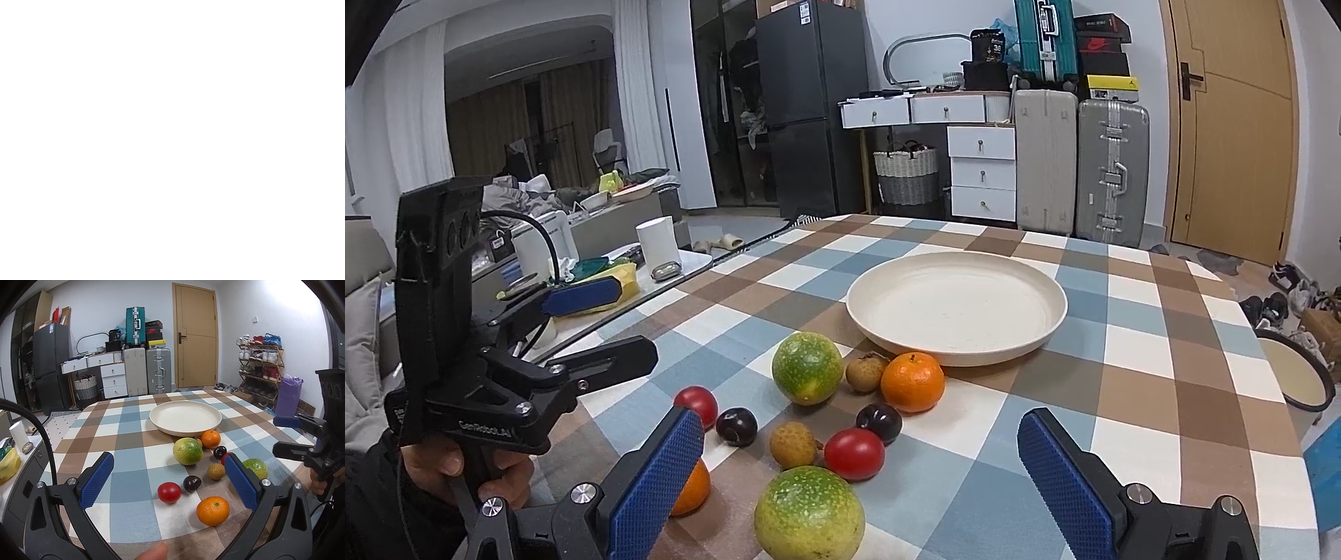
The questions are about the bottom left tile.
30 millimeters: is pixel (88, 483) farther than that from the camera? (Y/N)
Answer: Y
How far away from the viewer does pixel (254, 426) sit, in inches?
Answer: 13.0 inches
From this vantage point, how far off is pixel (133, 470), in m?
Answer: 0.214 meters
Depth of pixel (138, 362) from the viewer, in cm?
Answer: 168.7 centimeters
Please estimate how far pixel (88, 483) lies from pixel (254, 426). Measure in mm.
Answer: 405 millimeters
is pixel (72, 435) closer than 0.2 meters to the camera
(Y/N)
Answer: N
